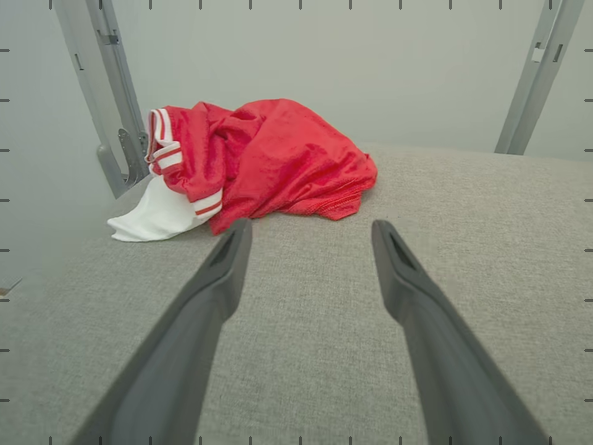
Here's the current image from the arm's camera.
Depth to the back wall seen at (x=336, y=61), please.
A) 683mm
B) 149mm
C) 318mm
A

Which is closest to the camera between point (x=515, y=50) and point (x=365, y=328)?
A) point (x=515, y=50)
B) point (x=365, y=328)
B

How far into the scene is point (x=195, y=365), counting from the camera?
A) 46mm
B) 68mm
B

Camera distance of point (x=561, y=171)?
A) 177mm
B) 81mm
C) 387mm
C

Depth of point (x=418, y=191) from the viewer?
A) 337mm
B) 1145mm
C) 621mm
A

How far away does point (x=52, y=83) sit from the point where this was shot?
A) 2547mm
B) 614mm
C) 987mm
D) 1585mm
B

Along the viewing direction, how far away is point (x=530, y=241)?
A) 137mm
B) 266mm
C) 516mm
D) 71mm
B

